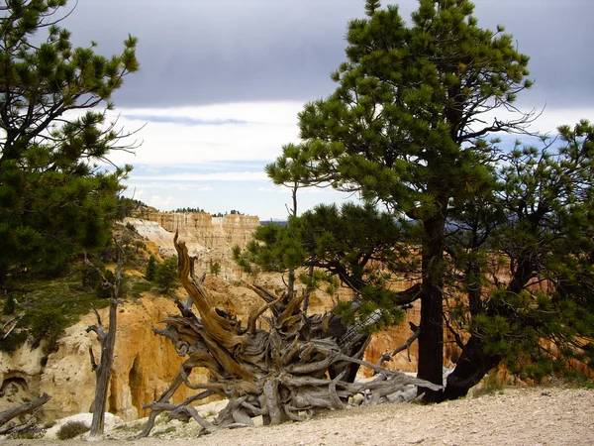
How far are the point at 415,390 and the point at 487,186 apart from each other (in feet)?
15.5

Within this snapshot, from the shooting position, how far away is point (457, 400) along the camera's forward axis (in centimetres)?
734

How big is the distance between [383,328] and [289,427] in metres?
2.28

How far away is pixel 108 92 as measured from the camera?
24.3 feet

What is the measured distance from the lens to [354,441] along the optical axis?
5.62 metres

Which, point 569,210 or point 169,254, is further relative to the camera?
point 169,254

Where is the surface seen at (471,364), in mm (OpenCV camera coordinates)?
(3128, 2525, 9328)

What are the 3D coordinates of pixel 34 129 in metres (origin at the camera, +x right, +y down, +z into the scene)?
(-3.83, -1.36, 7.59)

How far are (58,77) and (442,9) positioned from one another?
20.4ft

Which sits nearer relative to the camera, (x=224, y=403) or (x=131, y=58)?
(x=131, y=58)

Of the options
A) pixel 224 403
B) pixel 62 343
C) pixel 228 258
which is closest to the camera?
pixel 224 403

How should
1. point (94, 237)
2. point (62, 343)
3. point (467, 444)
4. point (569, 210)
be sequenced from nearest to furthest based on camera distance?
point (467, 444), point (94, 237), point (569, 210), point (62, 343)

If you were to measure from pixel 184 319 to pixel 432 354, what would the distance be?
15.1ft

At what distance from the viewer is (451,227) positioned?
10.5 m

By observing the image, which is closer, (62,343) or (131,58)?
(131,58)

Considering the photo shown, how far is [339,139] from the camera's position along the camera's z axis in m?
8.29

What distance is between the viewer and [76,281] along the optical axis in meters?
28.5

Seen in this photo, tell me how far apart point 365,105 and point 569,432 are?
509 cm

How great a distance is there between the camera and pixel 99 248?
6.86 meters

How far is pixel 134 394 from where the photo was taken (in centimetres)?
2486

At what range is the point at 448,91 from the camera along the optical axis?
363 inches

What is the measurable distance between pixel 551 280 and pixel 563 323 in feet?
2.48

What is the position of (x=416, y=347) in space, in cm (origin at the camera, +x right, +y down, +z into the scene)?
(789, 822, 3447)
